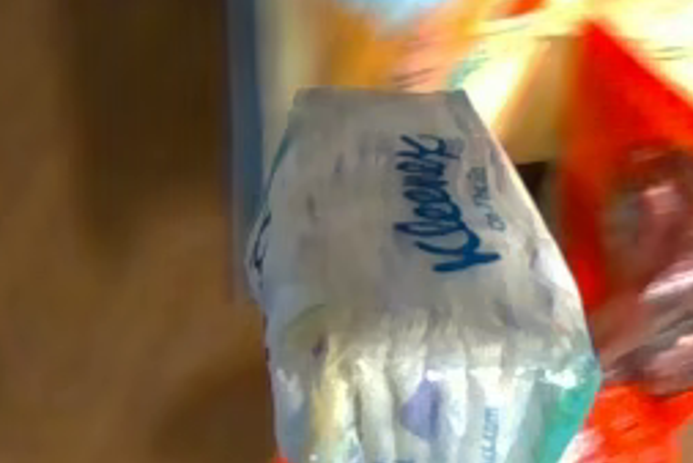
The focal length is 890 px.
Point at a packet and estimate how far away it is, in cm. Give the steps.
Pixel: (434, 371)
Edges: (273, 402), (586, 345)
Size in pixels = √((586 - 273)² + (402 - 345)²) = 318 px
Physical size ≈ 2.6 cm
Distance from the camera = focal length · physical size / size in pixels = 890 · 2.6 / 318 = 7.3 cm
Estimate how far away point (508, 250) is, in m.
0.083
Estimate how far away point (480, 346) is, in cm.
7.1
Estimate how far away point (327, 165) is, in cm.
9.4
